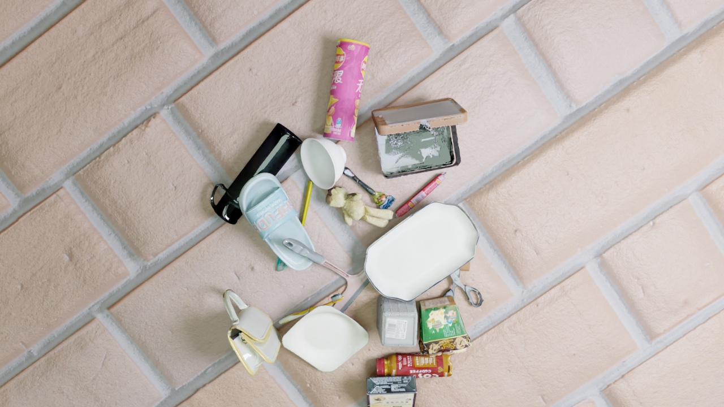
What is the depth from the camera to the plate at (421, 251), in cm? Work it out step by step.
Edge pixels: (371, 283), (470, 217)
Physical size parallel to the image plane ≈ 26.5 cm
Apparent size = sqrt((470 - 371)^2 + (283 - 217)^2) = 119 px
Focal length ≈ 520 px
Distance from the camera = focal length * physical size / apparent size = 520 * 26.5 / 119 = 115.8 cm
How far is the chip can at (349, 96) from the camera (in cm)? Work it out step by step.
Edge pixels: (354, 40), (336, 140)
Physical size parallel to the image plane ≈ 22.1 cm
Apparent size = sqrt((354 - 336)^2 + (140 - 40)^2) = 102 px
Distance from the camera = focal length * physical size / apparent size = 520 * 22.1 / 102 = 112.7 cm
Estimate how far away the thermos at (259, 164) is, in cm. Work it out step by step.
Edge pixels: (287, 128), (216, 214)
Physical size parallel to the image plane ≈ 24.7 cm
Apparent size = sqrt((287 - 216)^2 + (214 - 128)^2) = 112 px
Distance from the camera = focal length * physical size / apparent size = 520 * 24.7 / 112 = 114.7 cm
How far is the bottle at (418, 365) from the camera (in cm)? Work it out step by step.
Edge pixels: (376, 366), (452, 366)
Physical size parallel to the image plane ≈ 17.8 cm
Apparent size = 452 - 376 = 76 px
Distance from the camera = focal length * physical size / apparent size = 520 * 17.8 / 76 = 121.8 cm
